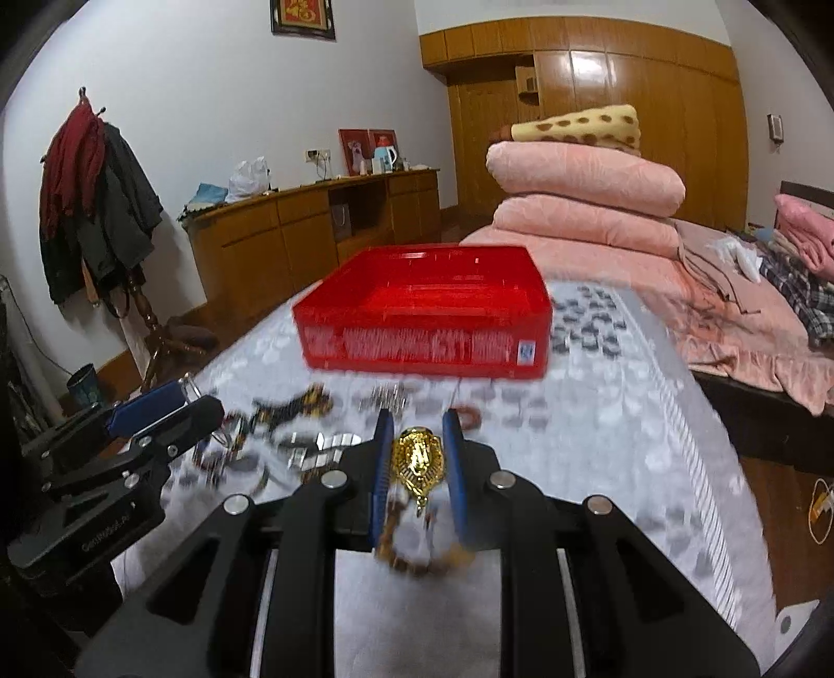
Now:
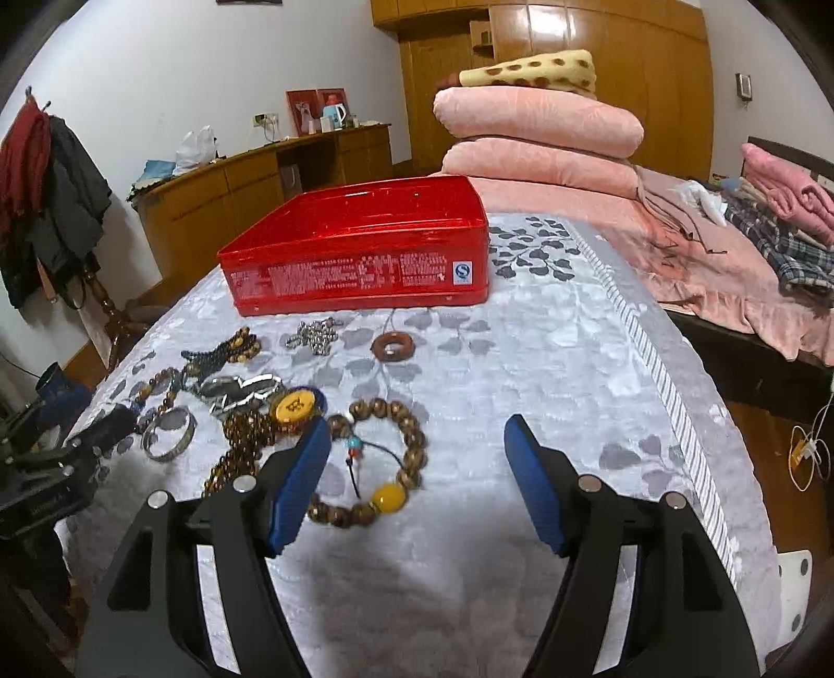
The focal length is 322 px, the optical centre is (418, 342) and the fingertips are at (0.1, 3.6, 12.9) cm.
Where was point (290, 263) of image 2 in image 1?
[366, 327]
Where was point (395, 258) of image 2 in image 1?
[467, 334]
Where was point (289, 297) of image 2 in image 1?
[362, 359]
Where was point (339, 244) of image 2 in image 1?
[417, 318]
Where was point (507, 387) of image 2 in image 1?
[561, 461]
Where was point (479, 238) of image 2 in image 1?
[543, 319]
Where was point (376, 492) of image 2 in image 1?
[447, 551]
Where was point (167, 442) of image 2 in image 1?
[238, 485]
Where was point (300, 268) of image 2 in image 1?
[376, 333]
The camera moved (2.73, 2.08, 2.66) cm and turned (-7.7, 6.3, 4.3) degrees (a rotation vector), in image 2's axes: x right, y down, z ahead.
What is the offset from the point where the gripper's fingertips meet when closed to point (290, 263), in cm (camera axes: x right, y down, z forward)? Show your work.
Match in image 1: (366, 327)
Lens distortion: too large to triangulate
Depth by eye ≈ 24.5 cm
Right of the camera ≈ -10.6 cm
Down from the camera ≈ -6.5 cm
Offset = (right, down, depth) − fingertips = (-10.6, -6.5, 24.5) − (0.1, 3.6, 12.9) = (-10.7, -10.1, 11.6) cm
Would the fingertips close on that exact spot? no
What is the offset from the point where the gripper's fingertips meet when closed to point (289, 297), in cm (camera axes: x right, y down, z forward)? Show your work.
Match in image 1: (362, 359)
Lens distortion: too large to triangulate
Depth by eye ≈ 26.7 cm
Right of the camera ≈ -11.4 cm
Down from the camera ≈ -4.0 cm
Offset = (right, down, depth) − fingertips = (-11.4, -4.0, 26.7) − (0.1, 3.6, 12.9) = (-11.5, -7.6, 13.8) cm
Would the fingertips close on that exact spot? no
